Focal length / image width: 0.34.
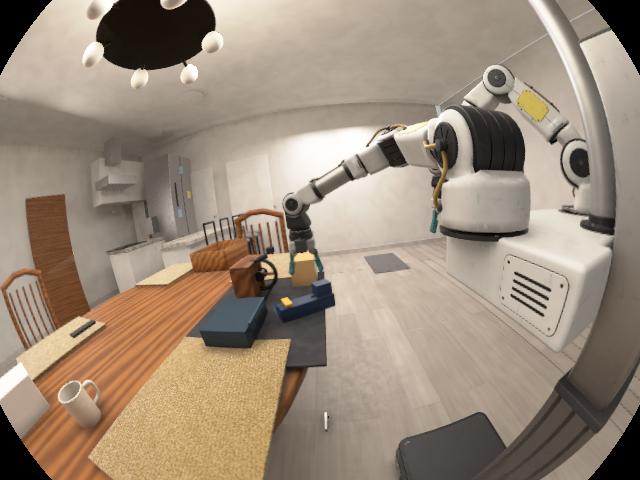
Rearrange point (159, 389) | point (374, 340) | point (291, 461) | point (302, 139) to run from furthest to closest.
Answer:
point (302, 139) → point (374, 340) → point (291, 461) → point (159, 389)

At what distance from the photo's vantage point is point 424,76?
2.47 meters

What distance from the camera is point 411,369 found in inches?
46.25

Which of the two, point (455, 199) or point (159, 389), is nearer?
point (455, 199)

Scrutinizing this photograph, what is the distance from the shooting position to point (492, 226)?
0.17 metres

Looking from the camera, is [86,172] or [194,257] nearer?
[194,257]

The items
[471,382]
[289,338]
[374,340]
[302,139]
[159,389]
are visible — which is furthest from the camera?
[302,139]

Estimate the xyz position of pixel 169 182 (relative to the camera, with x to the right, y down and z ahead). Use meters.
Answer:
(-2.712, -1.036, 3.163)

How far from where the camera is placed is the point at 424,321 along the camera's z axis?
65.93 inches

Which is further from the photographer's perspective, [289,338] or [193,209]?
[193,209]

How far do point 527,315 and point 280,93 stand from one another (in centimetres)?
384.5

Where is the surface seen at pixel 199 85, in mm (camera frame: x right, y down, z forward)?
(-1641, -2105, 2105)

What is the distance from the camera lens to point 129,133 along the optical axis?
2544mm

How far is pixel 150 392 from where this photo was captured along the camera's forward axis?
290mm

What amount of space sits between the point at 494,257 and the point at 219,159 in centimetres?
464.0

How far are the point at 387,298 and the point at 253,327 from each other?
1980 mm

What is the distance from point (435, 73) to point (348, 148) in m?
2.14

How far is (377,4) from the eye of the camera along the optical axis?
109.1 centimetres

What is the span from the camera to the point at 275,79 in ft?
8.13

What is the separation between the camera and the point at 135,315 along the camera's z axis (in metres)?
0.67

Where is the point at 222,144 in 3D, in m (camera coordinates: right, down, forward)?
(-1.991, -1.950, 3.830)

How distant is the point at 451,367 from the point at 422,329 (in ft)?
1.65

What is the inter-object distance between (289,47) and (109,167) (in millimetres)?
3488
